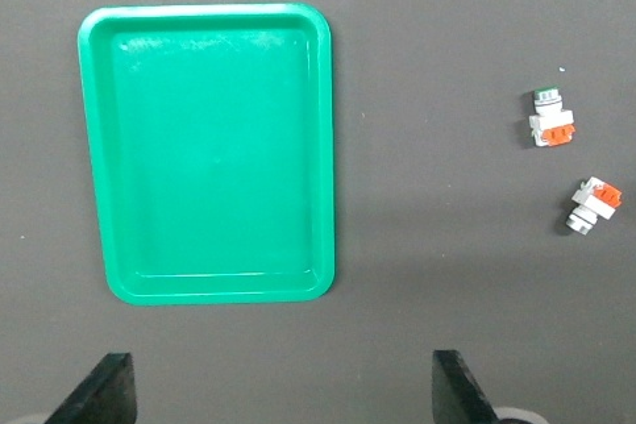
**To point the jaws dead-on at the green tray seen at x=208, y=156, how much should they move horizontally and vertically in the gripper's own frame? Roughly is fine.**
Move the gripper 5 inches to the left and 3 inches up.

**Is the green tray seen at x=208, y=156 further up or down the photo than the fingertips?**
The green tray seen at x=208, y=156 is further up in the photo.

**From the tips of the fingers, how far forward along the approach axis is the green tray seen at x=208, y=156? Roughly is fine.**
The green tray seen at x=208, y=156 is 17 inches ahead.

